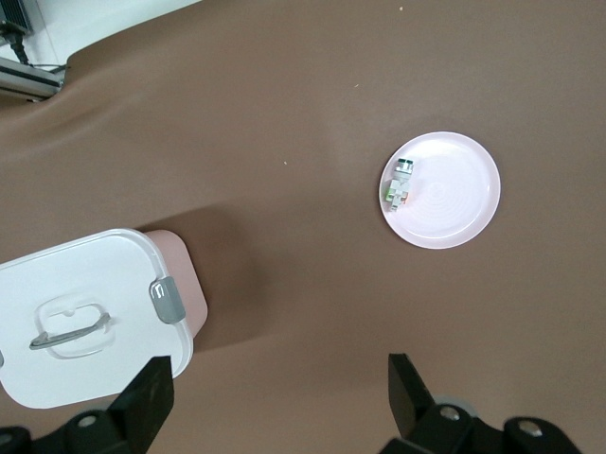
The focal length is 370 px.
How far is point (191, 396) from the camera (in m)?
0.72
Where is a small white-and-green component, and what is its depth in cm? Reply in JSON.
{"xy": [399, 189], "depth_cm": 57.0}
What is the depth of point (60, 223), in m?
0.69
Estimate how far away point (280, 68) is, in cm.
59.7
